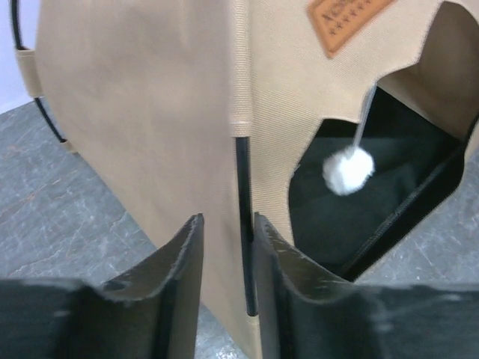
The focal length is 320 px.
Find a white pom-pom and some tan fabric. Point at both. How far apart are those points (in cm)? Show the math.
White pom-pom: pixel (349, 167), depth ≈ 27.7 cm
Tan fabric: pixel (25, 59), depth ≈ 30.3 cm
Offset across the image ≈ 31.4 cm
Depth offset = 30.3 − 27.7 = 2.6 cm
Straight-line distance = √(offset across the image² + depth offset²) = √(31.4² + 2.6²) = 31.5 cm
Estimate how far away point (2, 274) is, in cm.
42.2
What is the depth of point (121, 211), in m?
0.437
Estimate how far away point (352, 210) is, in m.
0.398
